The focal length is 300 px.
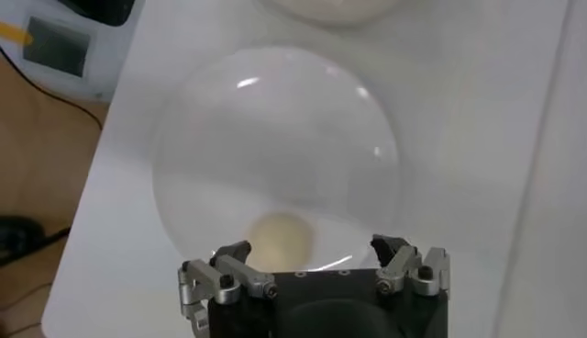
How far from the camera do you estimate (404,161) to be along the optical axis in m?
0.430

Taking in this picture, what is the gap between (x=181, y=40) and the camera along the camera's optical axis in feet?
1.275

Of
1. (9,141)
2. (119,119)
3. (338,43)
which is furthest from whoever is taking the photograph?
(9,141)

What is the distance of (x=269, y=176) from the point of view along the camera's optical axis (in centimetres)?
39.8

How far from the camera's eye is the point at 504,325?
0.442 meters

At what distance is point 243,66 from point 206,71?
4.5 centimetres

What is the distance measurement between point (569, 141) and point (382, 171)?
31.3 cm

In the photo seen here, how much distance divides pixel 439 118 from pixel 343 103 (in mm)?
152

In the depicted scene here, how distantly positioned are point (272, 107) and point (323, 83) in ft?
0.245

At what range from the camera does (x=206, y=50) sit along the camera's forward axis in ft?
1.291

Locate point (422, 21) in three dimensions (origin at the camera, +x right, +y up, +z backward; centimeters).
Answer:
(18.7, 22.6, -44.3)

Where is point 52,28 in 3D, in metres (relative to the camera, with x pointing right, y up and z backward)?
(-0.675, 0.406, -0.830)

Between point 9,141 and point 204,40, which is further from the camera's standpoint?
point 9,141

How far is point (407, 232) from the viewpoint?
42.8 cm

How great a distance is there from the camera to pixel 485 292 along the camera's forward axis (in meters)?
0.443

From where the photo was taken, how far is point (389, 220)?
1.370ft

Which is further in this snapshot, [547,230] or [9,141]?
[9,141]

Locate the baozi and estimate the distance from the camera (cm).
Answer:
(282,242), 38.9 cm
